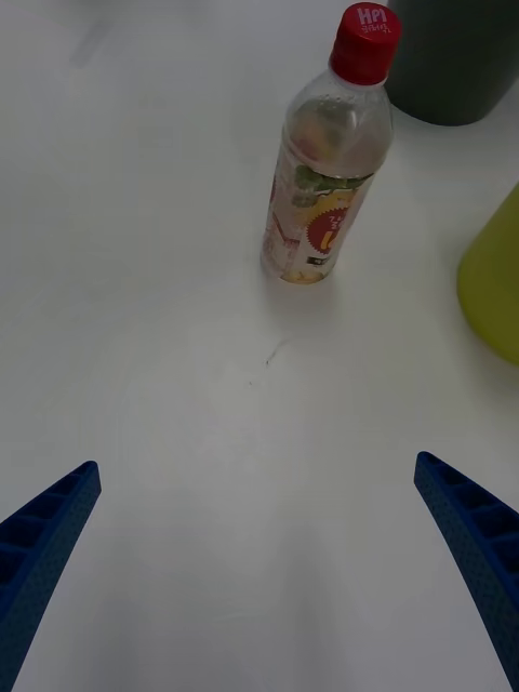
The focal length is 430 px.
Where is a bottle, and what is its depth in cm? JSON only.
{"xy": [332, 141], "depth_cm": 24.0}
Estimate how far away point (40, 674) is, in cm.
25.3
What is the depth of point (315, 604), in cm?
28.8
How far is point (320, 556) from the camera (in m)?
0.30
